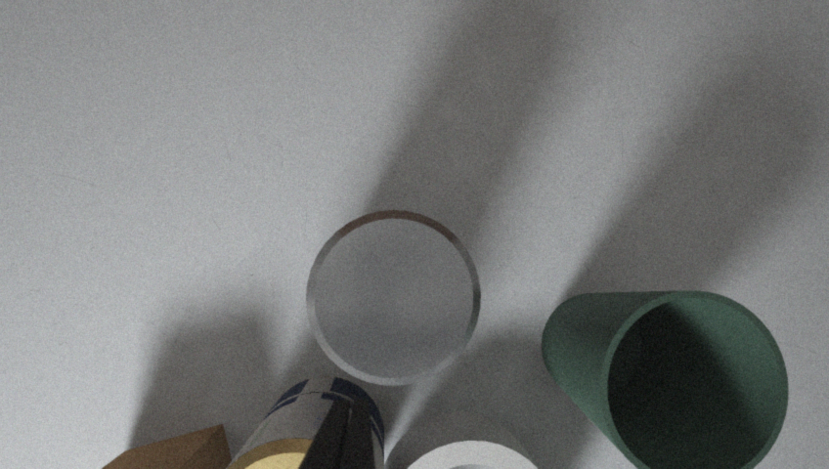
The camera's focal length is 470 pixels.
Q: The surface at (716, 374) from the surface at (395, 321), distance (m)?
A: 0.178 metres.
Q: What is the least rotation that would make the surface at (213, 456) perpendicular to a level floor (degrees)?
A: 0°.
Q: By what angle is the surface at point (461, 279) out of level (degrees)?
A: 0°.
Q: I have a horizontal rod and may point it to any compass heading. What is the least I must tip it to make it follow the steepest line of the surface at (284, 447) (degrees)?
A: 44°.
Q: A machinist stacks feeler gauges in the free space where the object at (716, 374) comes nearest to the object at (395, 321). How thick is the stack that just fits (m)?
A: 0.059 metres.
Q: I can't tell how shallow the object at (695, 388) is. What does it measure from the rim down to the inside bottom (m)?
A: 0.100 metres.
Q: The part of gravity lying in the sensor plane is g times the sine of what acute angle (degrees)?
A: 5°.
